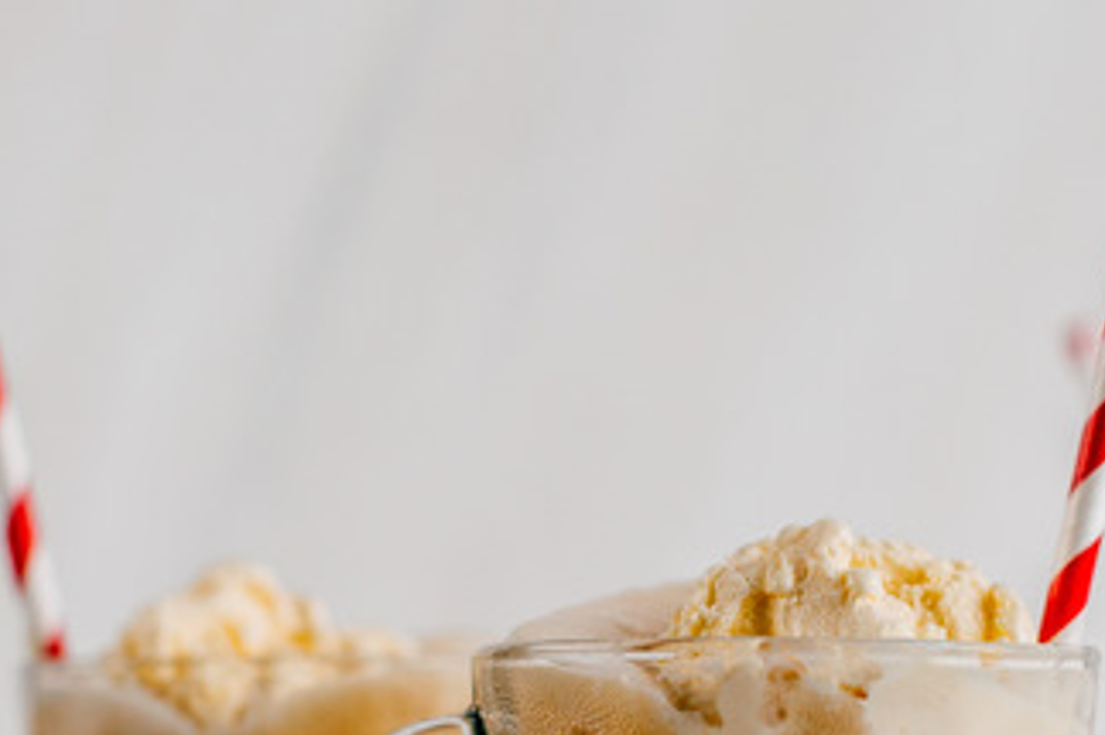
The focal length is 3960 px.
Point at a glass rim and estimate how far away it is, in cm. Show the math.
Pixel: (791, 644)
Endpoints: (477, 651), (1093, 651)
Size in the image = 1093 - 477 = 616 px
Real size: about 8.5 cm
Distance = focal length * real size / size in the image = 3960 * 8.5 / 616 = 54.6 cm
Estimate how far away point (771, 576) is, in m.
0.562
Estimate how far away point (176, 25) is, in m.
1.030
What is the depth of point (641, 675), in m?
0.548
